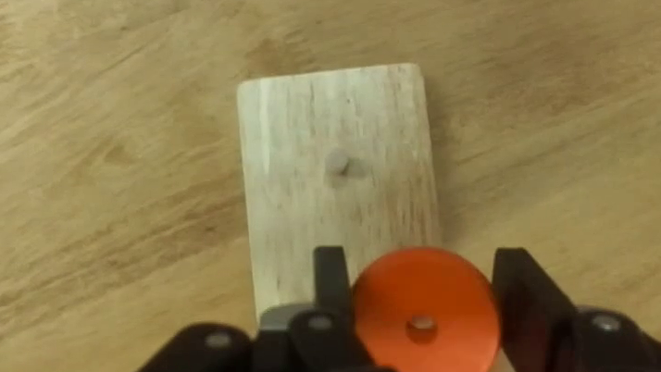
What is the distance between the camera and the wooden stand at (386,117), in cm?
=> 19.4
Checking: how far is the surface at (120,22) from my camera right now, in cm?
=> 20.9
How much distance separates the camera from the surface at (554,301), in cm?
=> 13.8
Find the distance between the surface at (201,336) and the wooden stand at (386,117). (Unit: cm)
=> 9.8
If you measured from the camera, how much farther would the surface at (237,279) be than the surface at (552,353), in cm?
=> 6.7
